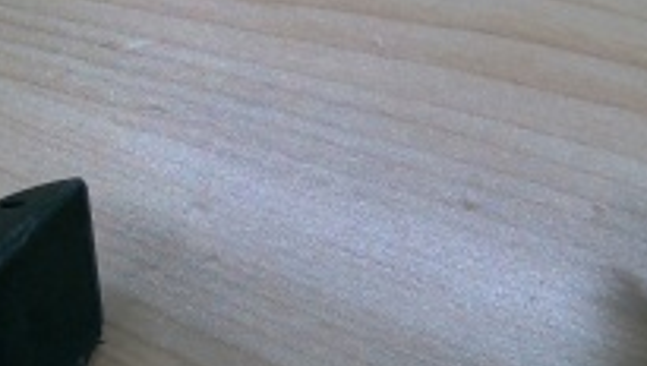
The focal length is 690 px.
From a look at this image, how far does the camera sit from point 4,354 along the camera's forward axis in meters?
0.07

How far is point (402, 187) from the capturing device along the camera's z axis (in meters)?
0.11

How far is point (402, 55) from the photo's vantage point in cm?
12.2

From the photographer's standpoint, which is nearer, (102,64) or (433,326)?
(433,326)

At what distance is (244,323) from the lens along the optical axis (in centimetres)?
10.0

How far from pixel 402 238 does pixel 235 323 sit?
28 millimetres

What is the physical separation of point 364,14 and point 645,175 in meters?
0.06

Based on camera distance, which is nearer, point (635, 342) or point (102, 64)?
point (635, 342)

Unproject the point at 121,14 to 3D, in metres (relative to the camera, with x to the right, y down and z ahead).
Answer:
(-0.037, -0.031, 0.127)

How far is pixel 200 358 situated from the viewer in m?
0.10

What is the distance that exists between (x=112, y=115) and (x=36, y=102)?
0.01 metres

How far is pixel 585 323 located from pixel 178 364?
2.33 inches

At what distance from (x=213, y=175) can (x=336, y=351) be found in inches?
1.37

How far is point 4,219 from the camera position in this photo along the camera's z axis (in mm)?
75

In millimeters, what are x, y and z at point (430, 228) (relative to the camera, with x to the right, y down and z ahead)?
(17, 7, 106)

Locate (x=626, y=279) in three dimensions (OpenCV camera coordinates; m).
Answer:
(0.046, 0.015, 0.102)

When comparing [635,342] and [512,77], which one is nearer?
[635,342]

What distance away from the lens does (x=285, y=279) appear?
0.10 m

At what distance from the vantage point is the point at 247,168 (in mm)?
112

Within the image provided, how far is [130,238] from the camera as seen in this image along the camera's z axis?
4.19 inches
